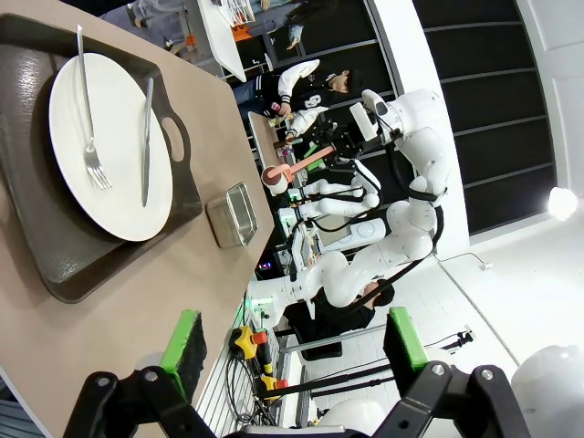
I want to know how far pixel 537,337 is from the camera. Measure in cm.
240.8 cm
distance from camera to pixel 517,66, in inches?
149.3 in
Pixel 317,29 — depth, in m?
4.115 m
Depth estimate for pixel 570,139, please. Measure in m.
3.548 m
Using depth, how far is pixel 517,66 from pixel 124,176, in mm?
5516 mm
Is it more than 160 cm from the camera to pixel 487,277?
Yes
